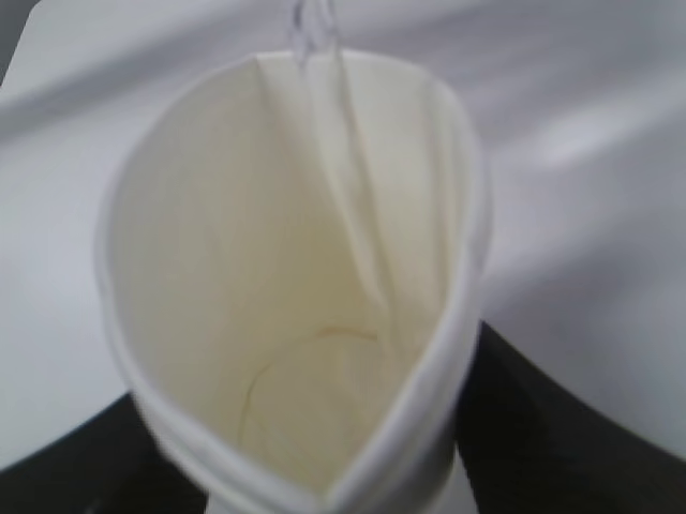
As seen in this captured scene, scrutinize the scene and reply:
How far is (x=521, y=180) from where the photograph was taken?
22.0 cm

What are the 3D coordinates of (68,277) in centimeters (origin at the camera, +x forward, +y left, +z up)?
(26.6, 13.9, -2.0)

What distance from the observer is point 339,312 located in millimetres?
184

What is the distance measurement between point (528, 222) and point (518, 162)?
0.114ft

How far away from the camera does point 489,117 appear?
252mm

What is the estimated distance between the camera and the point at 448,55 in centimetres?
29.5

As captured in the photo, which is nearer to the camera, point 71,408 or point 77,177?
point 71,408

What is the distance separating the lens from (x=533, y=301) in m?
0.18

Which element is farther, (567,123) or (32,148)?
(32,148)

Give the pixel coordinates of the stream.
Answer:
(343, 161)

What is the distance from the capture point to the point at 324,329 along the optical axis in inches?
7.25

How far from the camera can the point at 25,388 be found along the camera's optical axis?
226mm

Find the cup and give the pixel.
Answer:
(291, 301)

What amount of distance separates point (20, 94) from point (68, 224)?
0.709 ft

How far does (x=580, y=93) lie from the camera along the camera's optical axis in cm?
24.4

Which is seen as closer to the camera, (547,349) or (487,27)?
(547,349)

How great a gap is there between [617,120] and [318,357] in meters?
0.16

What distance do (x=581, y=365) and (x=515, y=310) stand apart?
2.8 cm

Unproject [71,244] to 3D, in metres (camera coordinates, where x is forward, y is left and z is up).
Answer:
(0.284, 0.147, -0.004)
